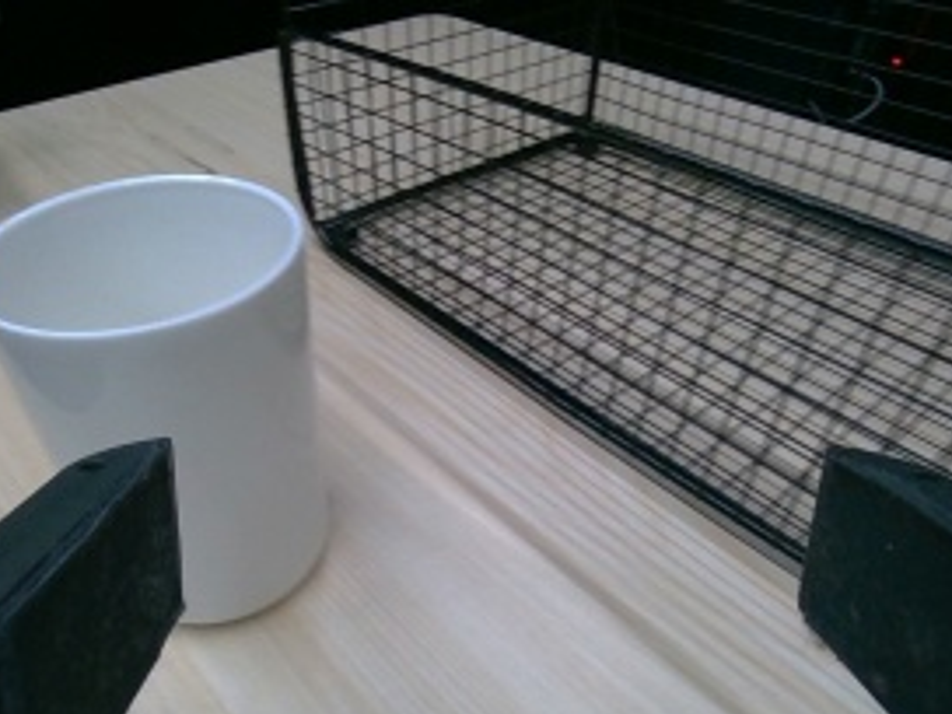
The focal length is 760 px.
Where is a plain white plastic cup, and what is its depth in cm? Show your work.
Position in the image: (131, 288)
Edges: (90, 187), (310, 569)
Size in pixels = √((310 − 90)² + (569 − 187)²) = 441 px
Actual size ≈ 11.5 cm
Distance = focal length × actual size / size in pixels = 760 × 11.5 / 441 = 19.8 cm
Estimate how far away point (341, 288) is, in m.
0.34
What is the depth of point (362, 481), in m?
0.25
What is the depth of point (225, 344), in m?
0.15
